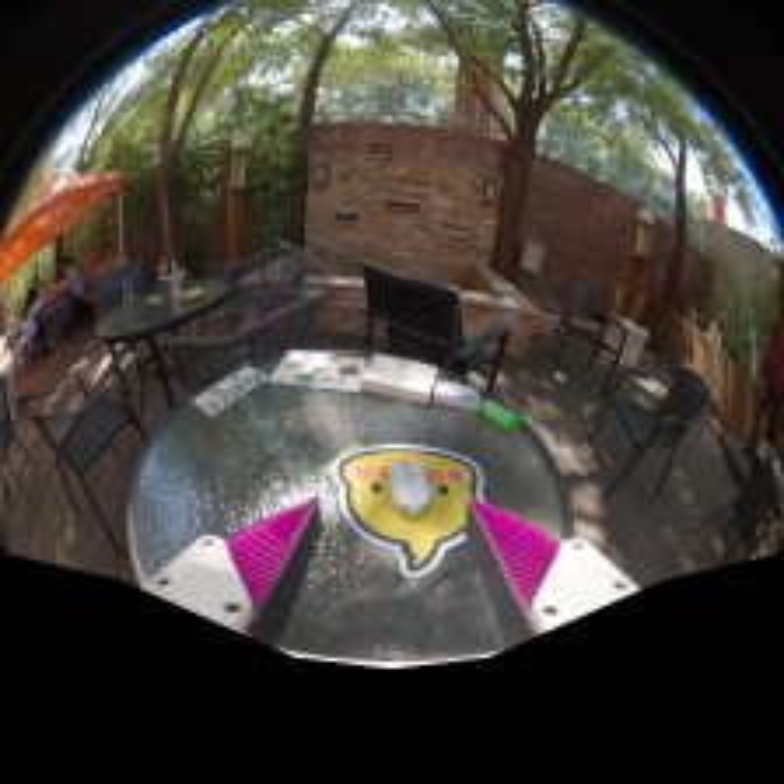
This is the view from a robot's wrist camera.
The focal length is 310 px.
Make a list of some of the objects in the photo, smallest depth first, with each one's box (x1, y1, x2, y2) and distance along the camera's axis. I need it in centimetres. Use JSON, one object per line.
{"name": "yellow mouse pad", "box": [332, 444, 483, 578], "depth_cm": 38.0}
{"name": "white computer mouse", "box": [388, 462, 430, 514], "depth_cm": 42.6}
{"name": "round glass table", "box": [126, 382, 574, 665], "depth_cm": 49.3}
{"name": "white book", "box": [434, 382, 480, 410], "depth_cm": 66.4}
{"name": "white book", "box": [396, 360, 438, 402], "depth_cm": 66.5}
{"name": "white book", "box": [360, 354, 406, 396], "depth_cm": 66.9}
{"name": "black metal chair", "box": [168, 290, 322, 392], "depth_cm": 91.4}
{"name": "round glass table", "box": [94, 280, 231, 410], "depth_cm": 99.0}
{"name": "black metal chair", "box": [364, 262, 511, 392], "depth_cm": 115.5}
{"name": "black metal chair", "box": [220, 248, 287, 329], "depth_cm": 202.5}
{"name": "lamp post", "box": [224, 133, 252, 262], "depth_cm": 278.3}
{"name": "black metal chair", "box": [550, 280, 630, 396], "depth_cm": 327.9}

